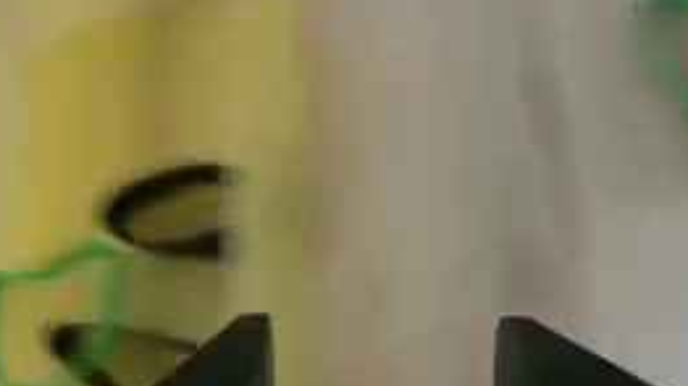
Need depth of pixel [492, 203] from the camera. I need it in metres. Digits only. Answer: 0.243
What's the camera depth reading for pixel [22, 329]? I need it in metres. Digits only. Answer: 0.267
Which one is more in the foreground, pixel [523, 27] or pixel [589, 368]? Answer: pixel [589, 368]
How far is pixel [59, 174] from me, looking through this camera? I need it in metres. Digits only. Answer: 0.286
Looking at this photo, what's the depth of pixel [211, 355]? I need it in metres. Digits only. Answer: 0.092
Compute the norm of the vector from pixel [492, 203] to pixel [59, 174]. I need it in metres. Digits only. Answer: 0.146
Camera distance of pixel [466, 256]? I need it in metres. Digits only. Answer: 0.239
